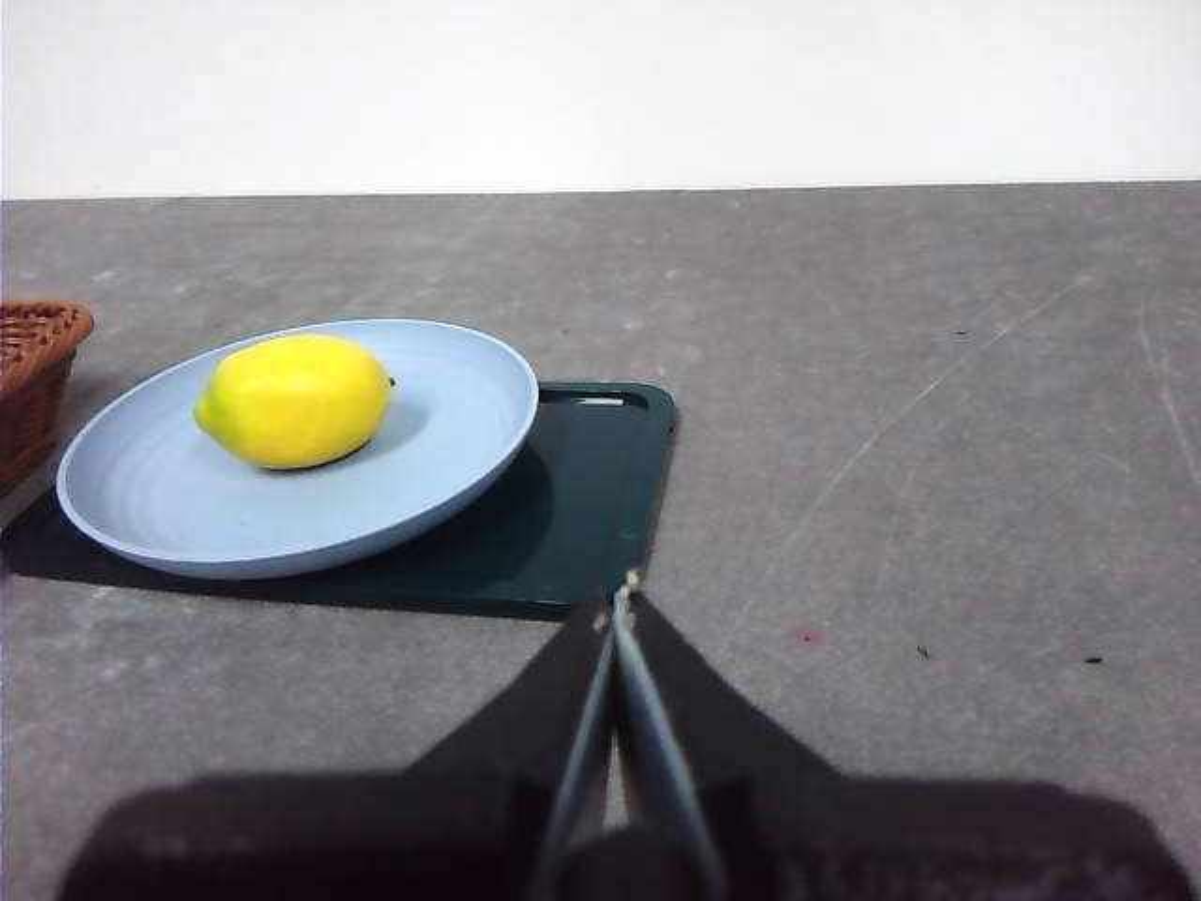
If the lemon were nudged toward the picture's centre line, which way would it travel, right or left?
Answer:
Right
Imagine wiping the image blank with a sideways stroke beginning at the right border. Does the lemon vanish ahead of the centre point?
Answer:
No
